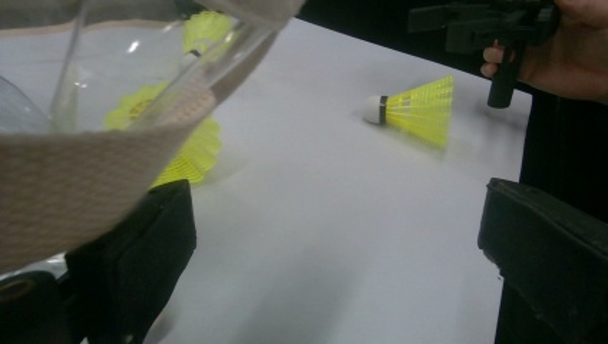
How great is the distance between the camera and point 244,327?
0.444 feet

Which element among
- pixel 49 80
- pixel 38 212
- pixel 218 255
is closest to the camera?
pixel 38 212

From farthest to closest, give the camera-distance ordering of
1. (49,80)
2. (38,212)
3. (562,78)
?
(562,78) > (49,80) > (38,212)

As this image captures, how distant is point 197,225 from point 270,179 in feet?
0.200

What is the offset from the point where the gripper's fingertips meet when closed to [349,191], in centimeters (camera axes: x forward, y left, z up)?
(10.8, -2.2, -0.7)

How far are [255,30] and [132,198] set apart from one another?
44mm

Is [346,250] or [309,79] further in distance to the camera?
[309,79]

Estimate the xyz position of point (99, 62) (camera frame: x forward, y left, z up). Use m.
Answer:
(0.324, 0.214, 0.115)

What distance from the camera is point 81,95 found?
0.267m

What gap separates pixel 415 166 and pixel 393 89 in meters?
0.167

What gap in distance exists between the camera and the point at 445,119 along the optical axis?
0.266 m

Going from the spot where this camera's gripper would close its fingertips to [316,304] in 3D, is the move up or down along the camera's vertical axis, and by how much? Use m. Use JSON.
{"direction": "down", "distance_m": 0.058}

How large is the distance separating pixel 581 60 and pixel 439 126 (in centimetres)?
17.6

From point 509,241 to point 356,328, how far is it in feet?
0.307

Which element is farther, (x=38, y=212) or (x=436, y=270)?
(x=436, y=270)

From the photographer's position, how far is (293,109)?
30.6cm

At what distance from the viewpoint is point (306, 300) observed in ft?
0.493

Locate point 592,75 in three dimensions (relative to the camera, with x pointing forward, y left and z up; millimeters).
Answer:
(308, -290, 96)

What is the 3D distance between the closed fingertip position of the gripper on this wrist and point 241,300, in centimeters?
7.4

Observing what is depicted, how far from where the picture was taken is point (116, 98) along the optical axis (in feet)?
0.893

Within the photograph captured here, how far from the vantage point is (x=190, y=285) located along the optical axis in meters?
0.146

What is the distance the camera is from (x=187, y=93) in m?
0.074

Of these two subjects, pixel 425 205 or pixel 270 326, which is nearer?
pixel 270 326

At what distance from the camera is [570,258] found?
0.057 meters

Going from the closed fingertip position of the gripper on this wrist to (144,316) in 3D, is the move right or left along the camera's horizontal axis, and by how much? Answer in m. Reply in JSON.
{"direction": "left", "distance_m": 0.044}

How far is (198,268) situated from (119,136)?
0.377 ft

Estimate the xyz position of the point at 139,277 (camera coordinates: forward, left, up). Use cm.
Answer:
(6.4, 3.4, -2.2)
